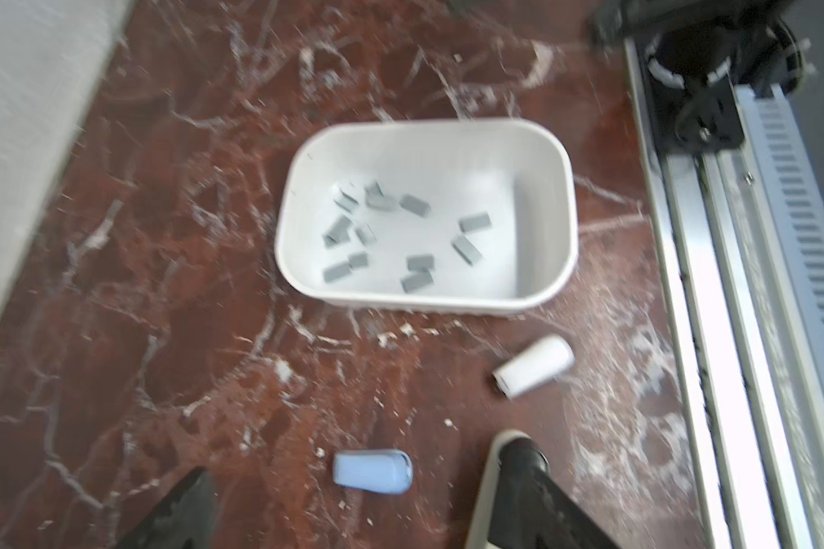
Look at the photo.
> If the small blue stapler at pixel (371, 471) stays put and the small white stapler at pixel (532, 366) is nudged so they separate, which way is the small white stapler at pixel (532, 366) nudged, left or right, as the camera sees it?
right
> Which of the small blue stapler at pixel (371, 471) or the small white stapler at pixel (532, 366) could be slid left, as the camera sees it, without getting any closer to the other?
the small blue stapler
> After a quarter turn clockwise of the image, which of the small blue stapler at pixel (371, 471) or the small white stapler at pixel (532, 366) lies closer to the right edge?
the small white stapler
